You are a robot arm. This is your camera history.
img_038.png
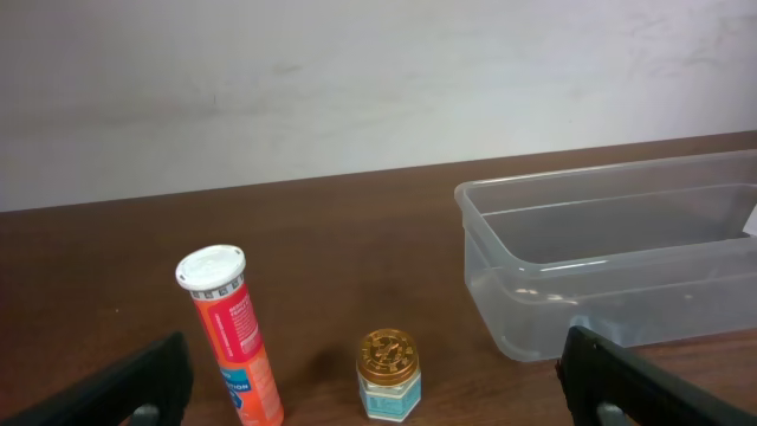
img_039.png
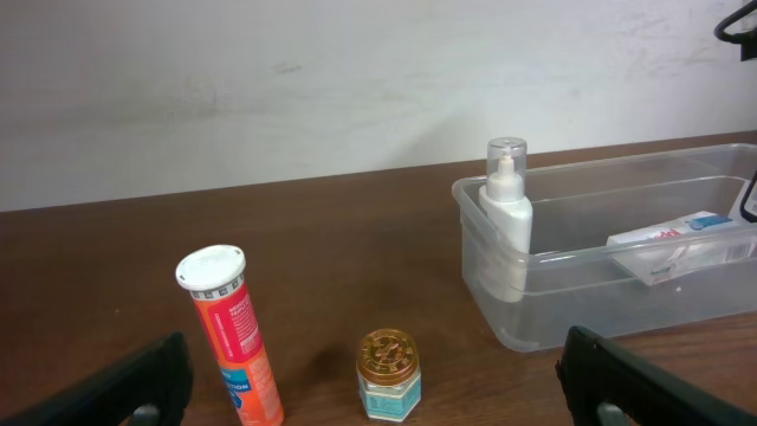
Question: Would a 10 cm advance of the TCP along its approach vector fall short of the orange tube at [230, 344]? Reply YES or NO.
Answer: NO

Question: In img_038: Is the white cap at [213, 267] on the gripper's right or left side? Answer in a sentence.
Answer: Measured against the claw, the white cap at [213, 267] lies left.

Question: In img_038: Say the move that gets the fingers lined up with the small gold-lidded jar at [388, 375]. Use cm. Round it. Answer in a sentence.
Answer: The gripper is lined up with the small gold-lidded jar at [388, 375] once it moves 1 cm right and 12 cm down.

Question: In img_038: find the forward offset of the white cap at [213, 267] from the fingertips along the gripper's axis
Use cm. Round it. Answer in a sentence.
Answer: The forward distance from the fingertips along the tool axis to the white cap at [213, 267] is 9 cm.

